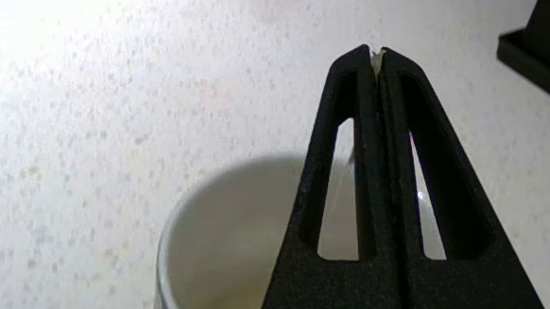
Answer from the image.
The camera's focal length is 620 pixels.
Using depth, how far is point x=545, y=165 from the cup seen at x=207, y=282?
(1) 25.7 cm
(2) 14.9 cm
1
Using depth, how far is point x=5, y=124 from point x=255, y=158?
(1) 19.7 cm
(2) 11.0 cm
1
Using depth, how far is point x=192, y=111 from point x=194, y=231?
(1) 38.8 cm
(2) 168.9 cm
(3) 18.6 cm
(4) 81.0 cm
3
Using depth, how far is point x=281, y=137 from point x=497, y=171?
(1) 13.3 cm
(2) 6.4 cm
1
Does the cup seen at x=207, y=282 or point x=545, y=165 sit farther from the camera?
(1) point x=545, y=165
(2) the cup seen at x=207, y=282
1
